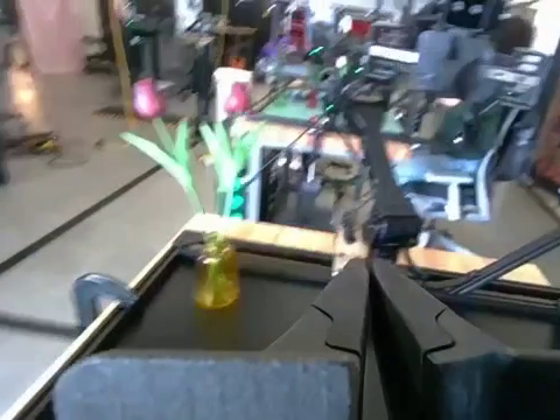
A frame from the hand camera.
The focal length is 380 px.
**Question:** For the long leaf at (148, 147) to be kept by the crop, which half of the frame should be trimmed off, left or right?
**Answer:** right

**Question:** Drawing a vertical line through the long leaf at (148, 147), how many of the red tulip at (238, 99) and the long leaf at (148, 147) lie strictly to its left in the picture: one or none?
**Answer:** none

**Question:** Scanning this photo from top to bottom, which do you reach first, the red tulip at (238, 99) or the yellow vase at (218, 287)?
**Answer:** the red tulip

